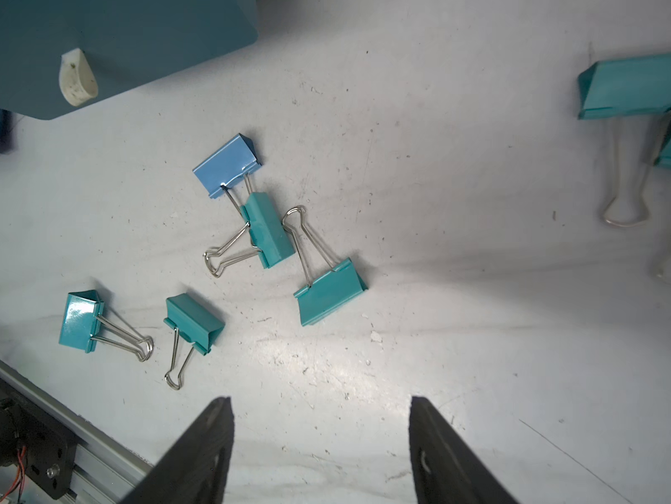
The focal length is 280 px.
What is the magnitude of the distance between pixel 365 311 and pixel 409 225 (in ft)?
0.211

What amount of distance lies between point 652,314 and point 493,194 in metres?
0.099

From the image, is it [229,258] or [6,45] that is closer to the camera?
[6,45]

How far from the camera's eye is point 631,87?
15.2 cm

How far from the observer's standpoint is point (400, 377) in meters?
0.197

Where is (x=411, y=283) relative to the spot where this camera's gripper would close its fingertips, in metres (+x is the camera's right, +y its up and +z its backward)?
(0.056, 0.031, -0.099)

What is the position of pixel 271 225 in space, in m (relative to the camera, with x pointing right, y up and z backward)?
(-0.048, 0.019, -0.209)

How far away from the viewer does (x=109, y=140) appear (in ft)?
0.896

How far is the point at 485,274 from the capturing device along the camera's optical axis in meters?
0.182

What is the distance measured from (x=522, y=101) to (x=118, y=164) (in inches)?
13.43

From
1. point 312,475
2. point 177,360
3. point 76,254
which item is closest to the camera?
point 312,475

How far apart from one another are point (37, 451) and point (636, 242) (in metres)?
0.550

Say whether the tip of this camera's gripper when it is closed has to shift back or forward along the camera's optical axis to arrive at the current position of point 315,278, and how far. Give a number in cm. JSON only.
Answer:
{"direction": "forward", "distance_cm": 11.8}

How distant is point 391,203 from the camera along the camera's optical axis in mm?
198

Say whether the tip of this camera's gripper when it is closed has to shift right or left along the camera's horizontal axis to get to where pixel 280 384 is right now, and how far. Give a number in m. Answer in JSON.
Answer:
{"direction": "left", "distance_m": 0.039}

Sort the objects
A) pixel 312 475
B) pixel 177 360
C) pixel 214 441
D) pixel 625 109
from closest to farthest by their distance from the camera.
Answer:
pixel 214 441 < pixel 625 109 < pixel 312 475 < pixel 177 360

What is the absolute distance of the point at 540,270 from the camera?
17.4cm

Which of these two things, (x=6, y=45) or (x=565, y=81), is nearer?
(x=6, y=45)

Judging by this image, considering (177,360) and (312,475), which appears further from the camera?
(177,360)

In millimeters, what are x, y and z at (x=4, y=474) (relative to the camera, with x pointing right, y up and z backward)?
(-401, -251, -318)

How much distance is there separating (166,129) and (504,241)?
28.8 centimetres

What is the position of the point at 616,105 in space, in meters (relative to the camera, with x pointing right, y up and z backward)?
(0.147, 0.071, -0.156)

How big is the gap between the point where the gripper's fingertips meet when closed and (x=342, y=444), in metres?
0.140

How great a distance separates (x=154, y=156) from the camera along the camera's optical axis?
0.841 feet

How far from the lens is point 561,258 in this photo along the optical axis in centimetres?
17.2

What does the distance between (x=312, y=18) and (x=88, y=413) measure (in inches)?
16.17

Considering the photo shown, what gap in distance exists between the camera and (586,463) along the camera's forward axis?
16.9 cm
